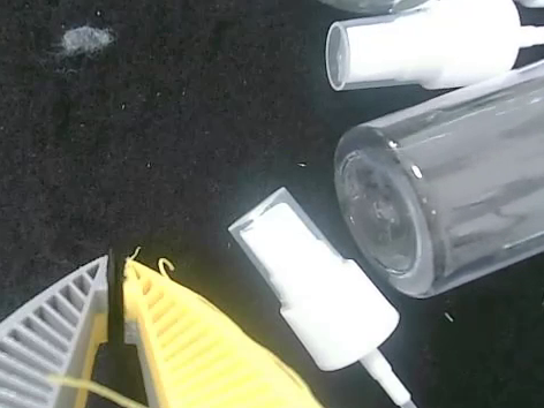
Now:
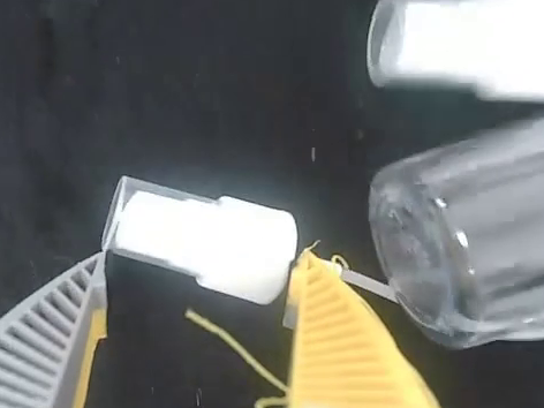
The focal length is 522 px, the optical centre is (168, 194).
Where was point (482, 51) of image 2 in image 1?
[417, 47]
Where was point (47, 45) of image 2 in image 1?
[64, 93]
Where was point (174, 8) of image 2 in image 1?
[164, 56]
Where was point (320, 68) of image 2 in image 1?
[291, 91]
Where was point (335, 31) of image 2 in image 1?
[297, 61]
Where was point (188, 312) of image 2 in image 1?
hidden
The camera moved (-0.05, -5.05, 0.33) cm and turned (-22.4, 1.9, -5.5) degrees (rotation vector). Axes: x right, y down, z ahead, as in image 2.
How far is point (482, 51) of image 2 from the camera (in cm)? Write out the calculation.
In image 1: (417, 47)
Lens distortion: small
Without the rotation = (417, 47) rotated by (22.4, -1.9, 5.5) degrees = (471, -178)
Parallax in y = -178 - 51 = -229 px
Pixels from centre = -178 - 194 = -372 px
Depth = (focal length * move down - pixels from centre * move ahead) / parallax = (522 * (-5.05) - (-372) * 0.33) / (-229) = (-2636.1 - (-122.76)) / (-229) = -2513.34 / (-229) = 11.0 cm
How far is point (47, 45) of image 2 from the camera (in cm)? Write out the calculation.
In image 1: (64, 93)
Lens distortion: small
Without the rotation = (64, 93) rotated by (22.4, -1.9, 5.5) degrees = (48, -164)
Parallax in y = -164 - 45 = -209 px
Pixels from centre = -164 - 194 = -358 px
Depth = (focal length * move down - pixels from centre * move ahead) / parallax = (522 * (-5.05) - (-358) * 0.33) / (-209) = (-2636.1 - (-118.14)) / (-209) = -2517.96 / (-209) = 12.0 cm
